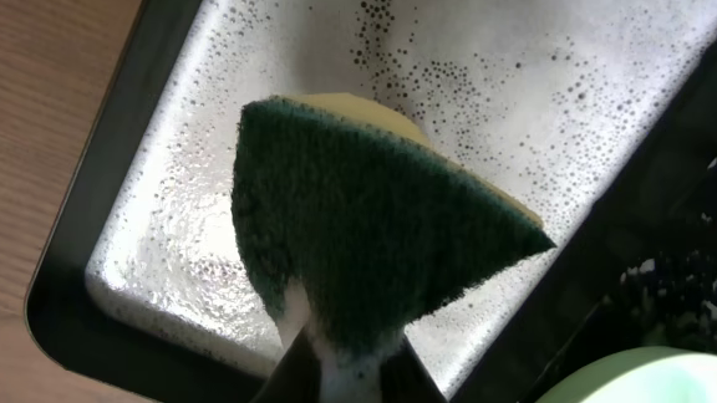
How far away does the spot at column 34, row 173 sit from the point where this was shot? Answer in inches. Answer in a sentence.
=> The spot at column 34, row 173 has a depth from the camera of 6.5 in.
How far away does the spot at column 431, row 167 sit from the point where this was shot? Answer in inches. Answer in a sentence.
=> The spot at column 431, row 167 has a depth from the camera of 2.8 in.
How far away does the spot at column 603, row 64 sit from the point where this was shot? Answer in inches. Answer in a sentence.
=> The spot at column 603, row 64 has a depth from the camera of 6.4 in.
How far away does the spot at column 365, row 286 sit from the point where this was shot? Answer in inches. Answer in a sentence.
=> The spot at column 365, row 286 has a depth from the camera of 3.0 in.
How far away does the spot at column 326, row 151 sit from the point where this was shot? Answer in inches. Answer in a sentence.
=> The spot at column 326, row 151 has a depth from the camera of 2.9 in.
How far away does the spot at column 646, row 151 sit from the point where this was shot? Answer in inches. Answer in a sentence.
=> The spot at column 646, row 151 has a depth from the camera of 6.6 in.
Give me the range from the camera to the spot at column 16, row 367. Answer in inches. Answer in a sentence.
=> The distance from the camera to the spot at column 16, row 367 is 7.4 in.
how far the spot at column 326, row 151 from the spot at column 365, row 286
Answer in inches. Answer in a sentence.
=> Going straight from the spot at column 326, row 151 to the spot at column 365, row 286 covers 1.0 in.
